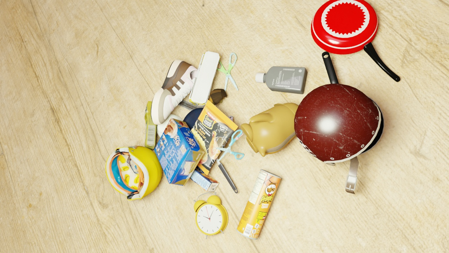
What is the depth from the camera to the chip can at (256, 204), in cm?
106.0
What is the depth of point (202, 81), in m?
1.21
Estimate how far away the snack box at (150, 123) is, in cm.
128.6
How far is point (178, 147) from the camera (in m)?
1.13
